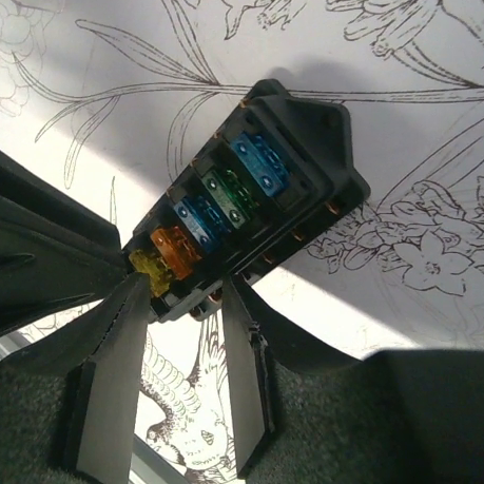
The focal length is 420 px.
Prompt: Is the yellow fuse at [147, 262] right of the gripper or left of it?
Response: Left.

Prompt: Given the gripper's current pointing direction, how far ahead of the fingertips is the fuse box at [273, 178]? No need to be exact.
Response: 1 cm.

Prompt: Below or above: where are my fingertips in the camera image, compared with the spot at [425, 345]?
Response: Above.

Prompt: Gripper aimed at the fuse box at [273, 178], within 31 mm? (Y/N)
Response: N.

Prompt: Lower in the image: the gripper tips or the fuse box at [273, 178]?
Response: The gripper tips.

